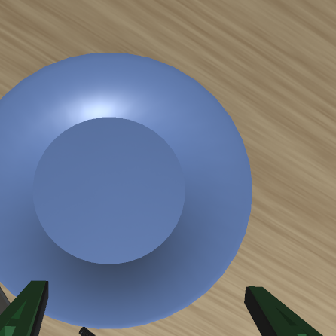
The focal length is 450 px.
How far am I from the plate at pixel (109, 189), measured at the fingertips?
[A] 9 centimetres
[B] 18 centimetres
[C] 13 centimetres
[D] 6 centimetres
[C] 13 centimetres
